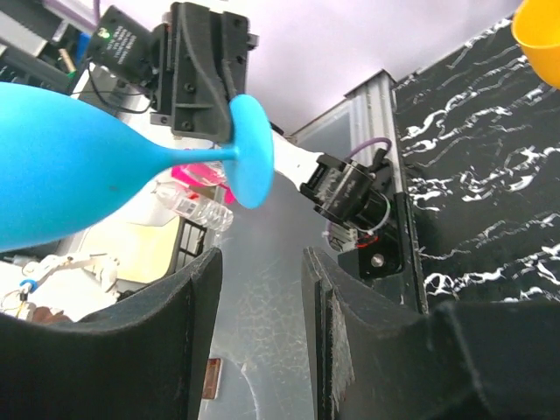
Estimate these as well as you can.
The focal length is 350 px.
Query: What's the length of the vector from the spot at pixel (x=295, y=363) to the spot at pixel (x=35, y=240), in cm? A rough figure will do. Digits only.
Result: 46
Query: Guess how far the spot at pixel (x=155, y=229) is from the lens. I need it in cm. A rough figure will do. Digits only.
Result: 223
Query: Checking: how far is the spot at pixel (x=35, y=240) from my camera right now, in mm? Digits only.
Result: 158
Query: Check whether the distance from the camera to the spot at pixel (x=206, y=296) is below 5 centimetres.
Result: No
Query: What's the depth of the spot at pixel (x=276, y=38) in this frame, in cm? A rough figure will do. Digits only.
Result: 63
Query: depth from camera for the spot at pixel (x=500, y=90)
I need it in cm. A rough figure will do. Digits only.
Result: 47
